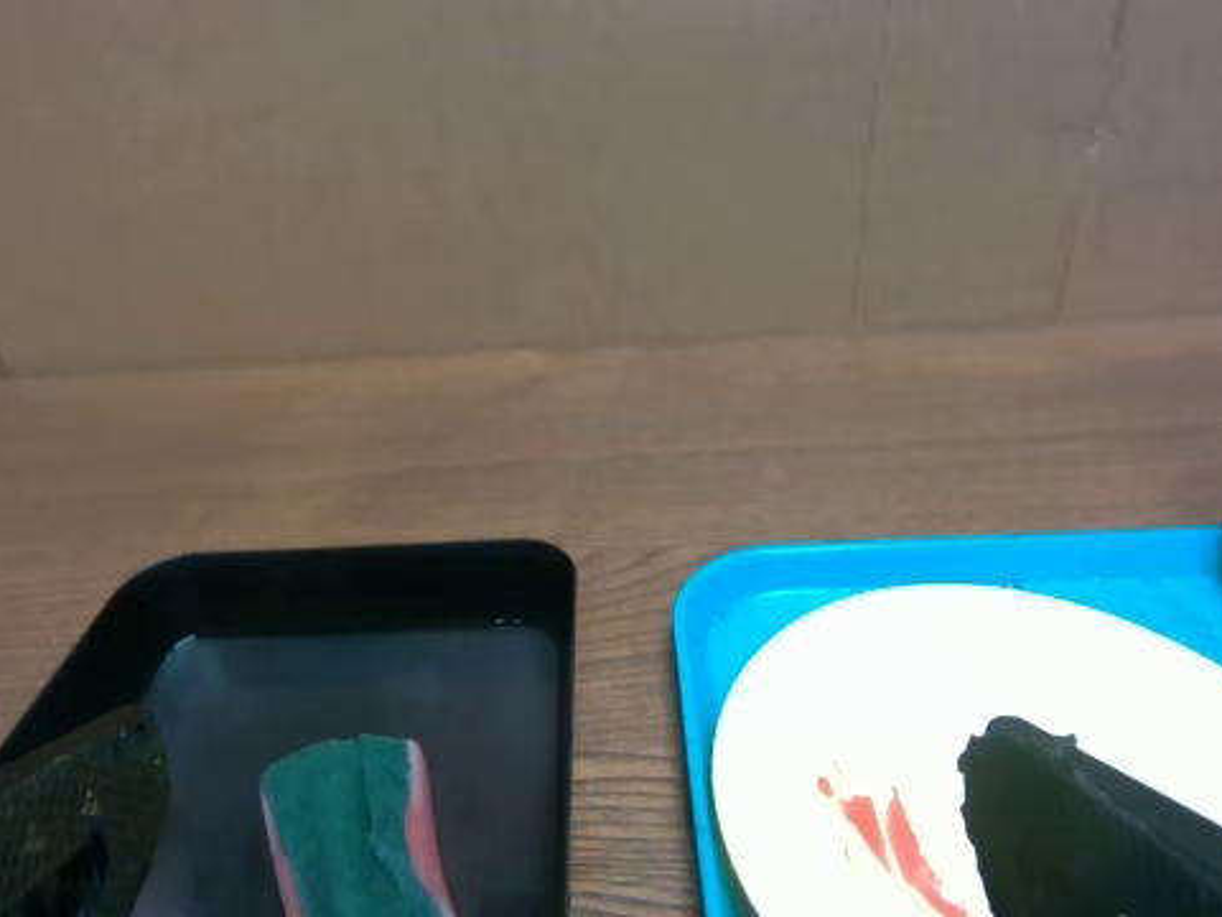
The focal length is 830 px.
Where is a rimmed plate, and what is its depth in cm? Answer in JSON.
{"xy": [874, 686], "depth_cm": 29.9}
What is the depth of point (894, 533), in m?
0.391
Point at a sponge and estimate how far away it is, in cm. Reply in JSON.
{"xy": [347, 788], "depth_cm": 25.3}
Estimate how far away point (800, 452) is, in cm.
46.2
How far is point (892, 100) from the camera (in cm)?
52.3
